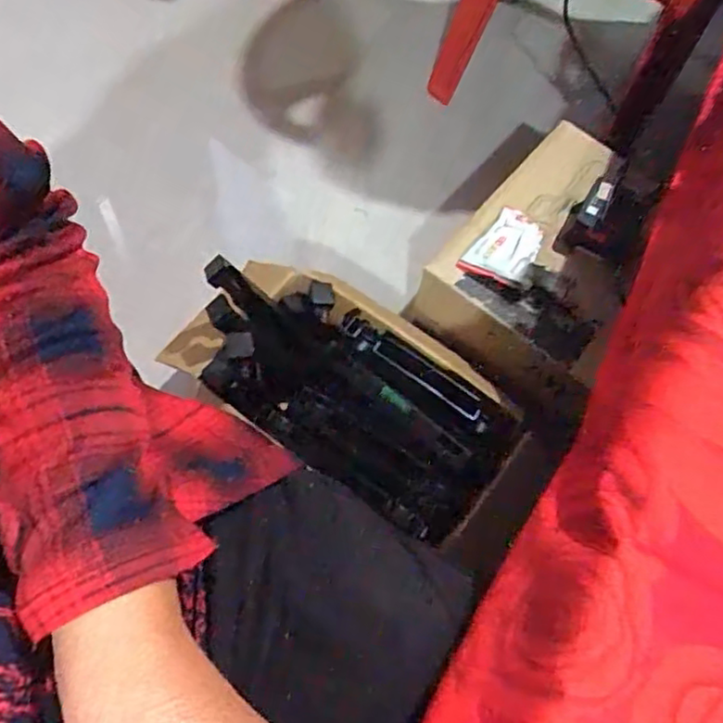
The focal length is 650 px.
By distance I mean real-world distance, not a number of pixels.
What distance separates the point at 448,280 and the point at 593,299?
0.168 metres

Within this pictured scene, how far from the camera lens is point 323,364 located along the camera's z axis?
0.707 metres

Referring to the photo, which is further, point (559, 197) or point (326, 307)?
point (559, 197)

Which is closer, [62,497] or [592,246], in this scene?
[62,497]

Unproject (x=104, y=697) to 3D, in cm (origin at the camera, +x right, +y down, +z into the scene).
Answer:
(-7.9, 10.3, 20.0)

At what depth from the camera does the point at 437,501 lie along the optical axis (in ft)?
2.166

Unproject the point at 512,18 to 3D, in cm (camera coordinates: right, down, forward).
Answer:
(32.6, -74.4, 141.8)

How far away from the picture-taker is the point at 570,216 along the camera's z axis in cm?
83.3

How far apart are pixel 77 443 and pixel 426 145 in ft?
4.263

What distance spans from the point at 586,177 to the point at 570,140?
3.59 inches

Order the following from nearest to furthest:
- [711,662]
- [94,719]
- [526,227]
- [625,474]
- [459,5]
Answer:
[94,719] < [711,662] < [625,474] < [526,227] < [459,5]

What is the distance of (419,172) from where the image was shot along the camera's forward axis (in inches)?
56.71

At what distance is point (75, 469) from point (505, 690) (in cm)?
21.2

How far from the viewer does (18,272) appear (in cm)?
26.0

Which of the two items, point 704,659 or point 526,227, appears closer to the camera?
point 704,659

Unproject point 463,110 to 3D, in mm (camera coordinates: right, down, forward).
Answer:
(242, -593, 1548)

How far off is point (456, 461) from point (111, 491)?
1.569 ft

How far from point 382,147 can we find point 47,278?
123.4cm

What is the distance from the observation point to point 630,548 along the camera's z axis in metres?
0.314

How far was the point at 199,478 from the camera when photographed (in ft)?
1.151

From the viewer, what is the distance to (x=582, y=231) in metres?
0.817

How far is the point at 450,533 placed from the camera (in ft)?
2.105

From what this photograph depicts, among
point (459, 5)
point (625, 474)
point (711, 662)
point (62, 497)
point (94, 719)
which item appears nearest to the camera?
point (94, 719)
